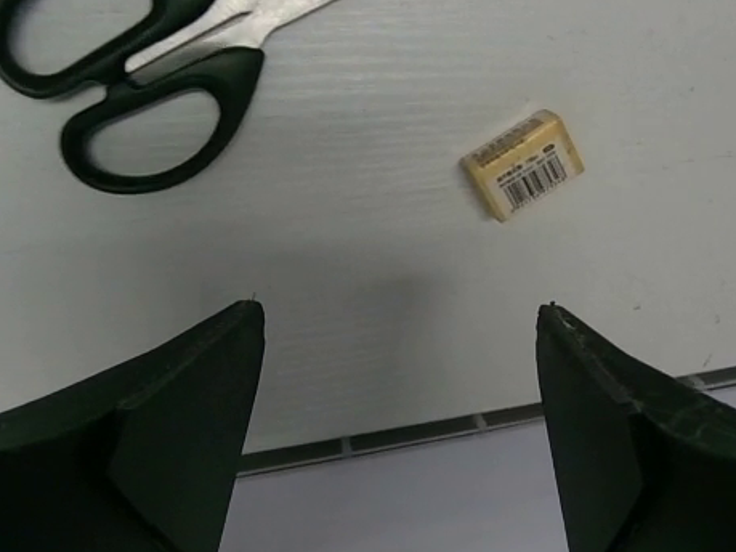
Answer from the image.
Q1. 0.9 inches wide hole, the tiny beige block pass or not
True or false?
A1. false

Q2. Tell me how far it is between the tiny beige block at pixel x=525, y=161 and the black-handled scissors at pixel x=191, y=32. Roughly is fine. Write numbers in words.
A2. four inches

